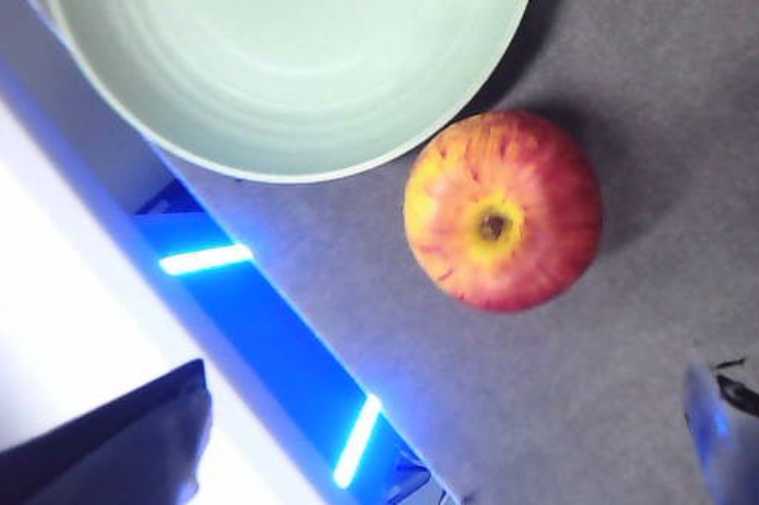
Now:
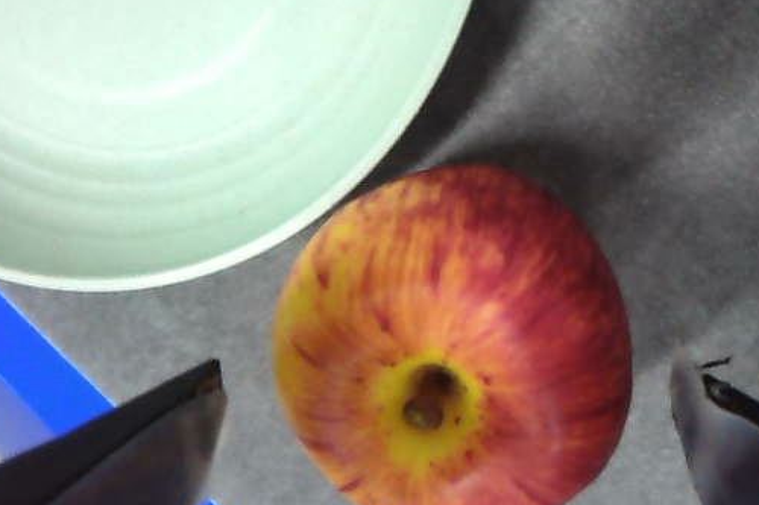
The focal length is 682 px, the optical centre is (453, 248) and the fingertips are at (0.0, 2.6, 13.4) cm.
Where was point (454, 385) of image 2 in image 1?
[506, 220]
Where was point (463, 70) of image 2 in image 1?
[509, 63]
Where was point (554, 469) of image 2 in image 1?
[559, 257]
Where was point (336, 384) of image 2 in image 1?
[447, 210]
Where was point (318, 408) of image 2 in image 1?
[435, 224]
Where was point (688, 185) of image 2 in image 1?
[641, 136]
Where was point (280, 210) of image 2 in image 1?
[394, 140]
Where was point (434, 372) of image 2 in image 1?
[495, 215]
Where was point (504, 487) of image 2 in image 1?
[532, 269]
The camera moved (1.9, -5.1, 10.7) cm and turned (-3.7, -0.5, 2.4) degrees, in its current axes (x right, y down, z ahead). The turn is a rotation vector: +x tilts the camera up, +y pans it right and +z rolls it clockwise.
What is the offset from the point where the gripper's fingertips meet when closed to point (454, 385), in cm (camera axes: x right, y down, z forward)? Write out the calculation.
Same point in image 1: (506, 220)
Lens distortion: small
Without the rotation = (506, 220) rotated by (3.7, 0.5, -2.4) degrees = (510, 173)
Disparity in y = 173 - 385 = -212 px
Pixels from centre = 173 - 248 = -75 px
Depth = (focal length * move down - pixels from centre * move ahead) / disparity = (682 * (-5.1) - (-75) * 10.7) / (-212) = (-3478.2 - (-802.5)) / (-212) = -2675.7 / (-212) = 12.6 cm
Right of the camera = (x - centre x) * depth / focal length = (454 - 453) * 12.6 / 682 = 0.0 cm
Down from the camera = (y - centre y) * depth / focal length = (385 - 248) * 12.6 / 682 = 2.5 cm
From the fingertips = (right, down, depth) - fingertips = (0.0, 2.5, 12.6) - (0.0, 2.6, 13.4) = (0.0, -0.1, -0.8) cm
Would the fingertips close on that exact spot? yes
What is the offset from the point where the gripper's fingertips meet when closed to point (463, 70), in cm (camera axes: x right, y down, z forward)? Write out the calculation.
Same point in image 1: (509, 63)
Lens distortion: small
Without the rotation = (509, 63) rotated by (3.7, 0.5, -2.4) degrees = (507, 12)
Disparity in y = 12 - 70 = -58 px
Pixels from centre = 12 - 248 = -236 px
Depth = (focal length * move down - pixels from centre * move ahead) / disparity = (682 * (-5.1) - (-236) * 10.7) / (-58) = (-3478.2 - (-2525.2)) / (-58) = -953 / (-58) = 16.4 cm
Right of the camera = (x - centre x) * depth / focal length = (463 - 453) * 16.4 / 682 = 0.2 cm
Down from the camera = (y - centre y) * depth / focal length = (70 - 248) * 16.4 / 682 = -4.3 cm
From the fingertips = (right, down, depth) - fingertips = (0.2, -4.3, 16.4) - (0.0, 2.6, 13.4) = (0.2, -6.9, 3.0) cm
Would the fingertips close on that exact spot? no
